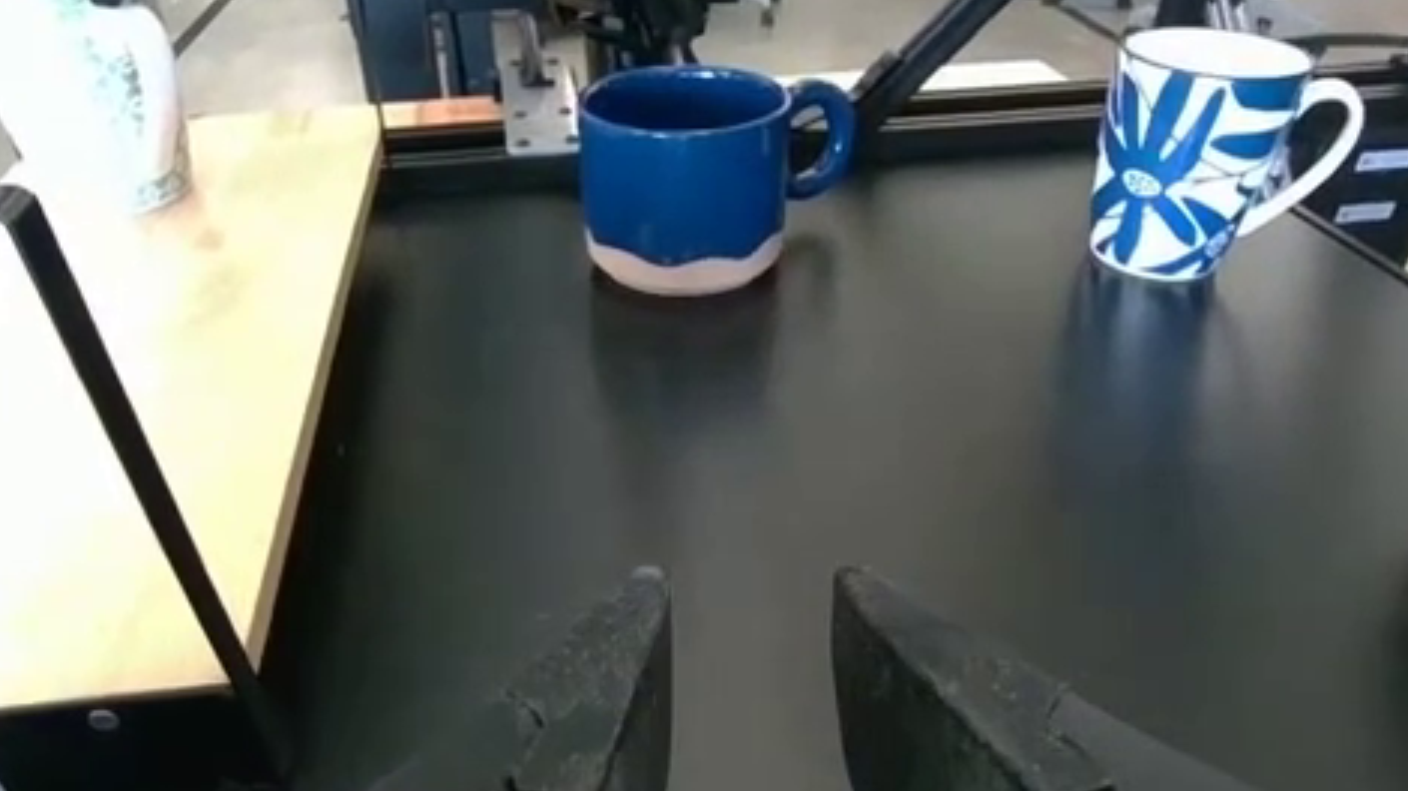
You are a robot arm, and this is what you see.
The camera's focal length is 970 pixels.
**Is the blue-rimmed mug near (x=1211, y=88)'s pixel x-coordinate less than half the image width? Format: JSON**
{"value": "no"}

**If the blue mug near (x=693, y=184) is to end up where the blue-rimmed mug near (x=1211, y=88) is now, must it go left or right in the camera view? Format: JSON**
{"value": "right"}

